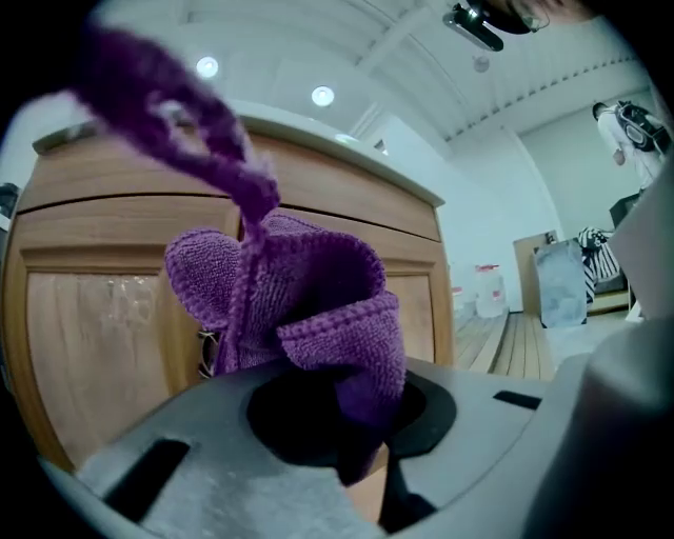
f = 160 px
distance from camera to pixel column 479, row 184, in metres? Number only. 1.72
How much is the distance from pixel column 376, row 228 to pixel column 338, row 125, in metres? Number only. 5.52
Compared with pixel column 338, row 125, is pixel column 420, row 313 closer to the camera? Yes.
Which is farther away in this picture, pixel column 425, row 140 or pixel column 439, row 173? pixel column 439, row 173
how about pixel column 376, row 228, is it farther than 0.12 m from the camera Yes.
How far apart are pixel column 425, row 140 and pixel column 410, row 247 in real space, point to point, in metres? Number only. 2.68
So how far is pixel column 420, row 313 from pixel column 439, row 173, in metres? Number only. 3.09
